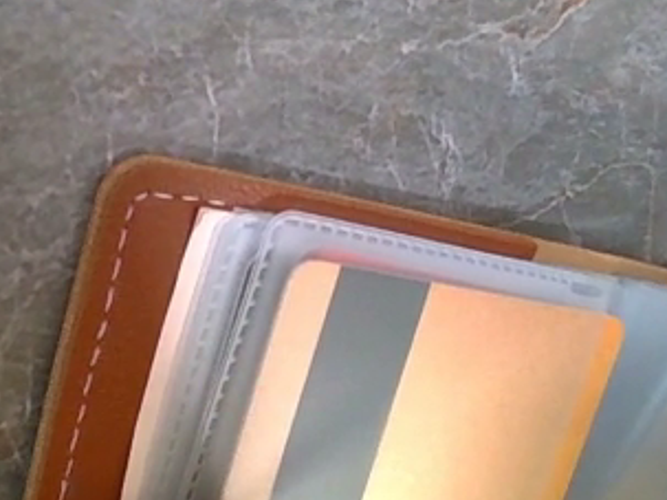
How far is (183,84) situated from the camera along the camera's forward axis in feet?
0.269

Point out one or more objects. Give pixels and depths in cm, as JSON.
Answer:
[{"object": "card holder", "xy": [84, 368], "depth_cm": 8.4}]

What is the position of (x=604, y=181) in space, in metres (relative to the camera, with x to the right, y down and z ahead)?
(0.036, -0.009, 0.123)

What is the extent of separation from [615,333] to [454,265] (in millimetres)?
34

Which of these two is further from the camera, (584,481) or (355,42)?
(584,481)

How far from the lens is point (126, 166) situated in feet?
0.264

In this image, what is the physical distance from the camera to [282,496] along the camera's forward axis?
101 mm

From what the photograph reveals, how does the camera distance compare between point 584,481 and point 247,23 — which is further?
point 584,481

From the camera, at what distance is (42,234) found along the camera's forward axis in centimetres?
7.9

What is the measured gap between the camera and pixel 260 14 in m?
0.084

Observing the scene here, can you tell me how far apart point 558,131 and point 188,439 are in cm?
6.0

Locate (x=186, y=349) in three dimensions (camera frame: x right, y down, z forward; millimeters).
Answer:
(-15, 10, 89)

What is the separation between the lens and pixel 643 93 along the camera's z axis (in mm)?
121

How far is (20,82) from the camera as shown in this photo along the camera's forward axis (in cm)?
7.3

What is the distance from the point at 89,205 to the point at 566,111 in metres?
0.063

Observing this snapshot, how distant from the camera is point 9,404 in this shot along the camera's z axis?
0.270 feet

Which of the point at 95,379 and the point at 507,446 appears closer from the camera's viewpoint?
the point at 95,379
